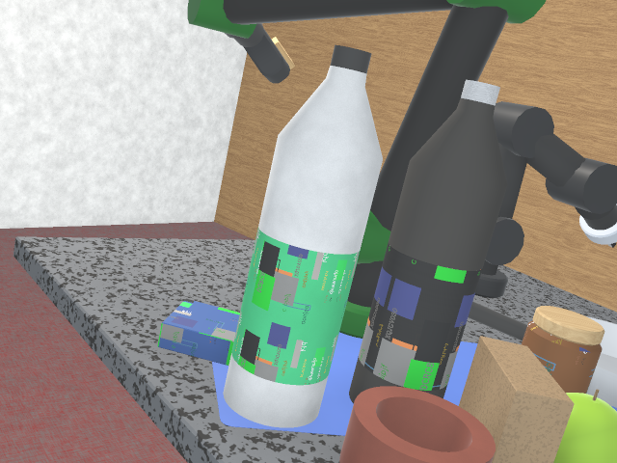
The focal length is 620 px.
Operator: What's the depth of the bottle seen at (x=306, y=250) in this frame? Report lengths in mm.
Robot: The camera is 485 mm from the bottle seen at (x=306, y=250).
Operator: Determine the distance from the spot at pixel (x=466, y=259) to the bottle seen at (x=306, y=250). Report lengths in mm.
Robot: My estimate is 145 mm.
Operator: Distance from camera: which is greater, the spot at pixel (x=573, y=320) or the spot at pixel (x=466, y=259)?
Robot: The spot at pixel (x=573, y=320), it's more distant.
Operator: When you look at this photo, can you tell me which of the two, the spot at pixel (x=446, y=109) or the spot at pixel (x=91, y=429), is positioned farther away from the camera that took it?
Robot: Farther: the spot at pixel (x=91, y=429)
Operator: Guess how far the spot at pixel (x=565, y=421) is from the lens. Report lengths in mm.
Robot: 498 mm, roughly.
